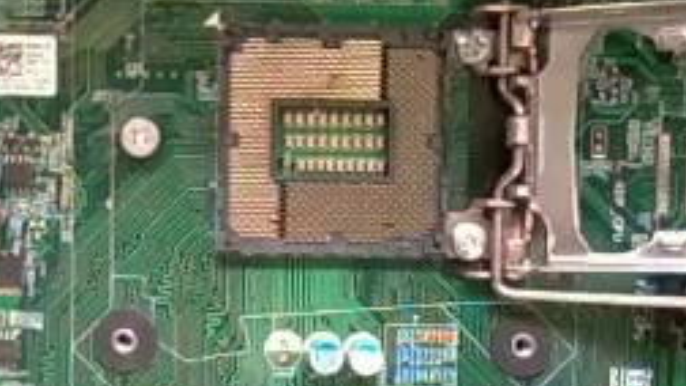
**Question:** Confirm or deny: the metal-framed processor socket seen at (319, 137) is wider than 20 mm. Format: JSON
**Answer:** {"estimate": true}

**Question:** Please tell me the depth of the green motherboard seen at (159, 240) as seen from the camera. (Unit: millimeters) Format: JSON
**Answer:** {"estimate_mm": 202}

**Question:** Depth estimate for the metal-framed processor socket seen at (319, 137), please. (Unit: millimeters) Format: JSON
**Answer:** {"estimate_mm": 200}

